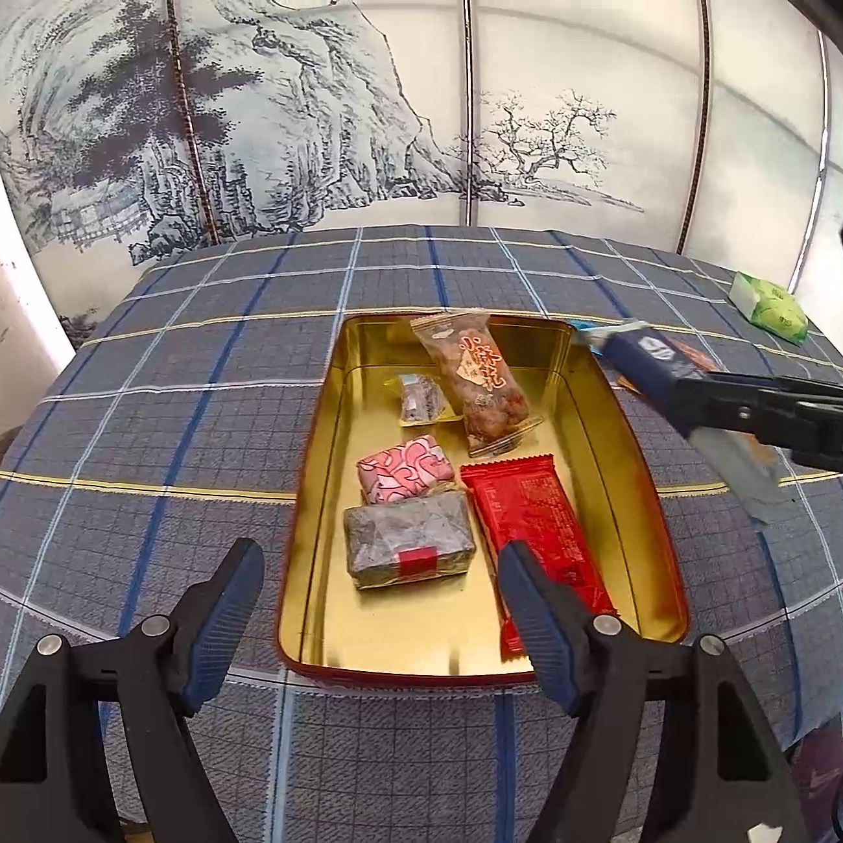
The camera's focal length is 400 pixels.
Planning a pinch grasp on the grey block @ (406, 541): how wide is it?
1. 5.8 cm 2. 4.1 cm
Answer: 2
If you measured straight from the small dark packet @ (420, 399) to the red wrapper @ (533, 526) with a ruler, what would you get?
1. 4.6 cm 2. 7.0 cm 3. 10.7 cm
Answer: 3
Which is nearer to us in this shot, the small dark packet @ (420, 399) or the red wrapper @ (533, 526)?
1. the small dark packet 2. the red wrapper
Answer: 2
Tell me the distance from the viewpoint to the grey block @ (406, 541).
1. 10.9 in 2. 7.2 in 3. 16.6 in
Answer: 2
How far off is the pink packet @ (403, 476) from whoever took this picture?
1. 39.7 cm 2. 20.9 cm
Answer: 2
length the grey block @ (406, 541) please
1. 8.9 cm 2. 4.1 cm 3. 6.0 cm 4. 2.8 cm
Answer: 3
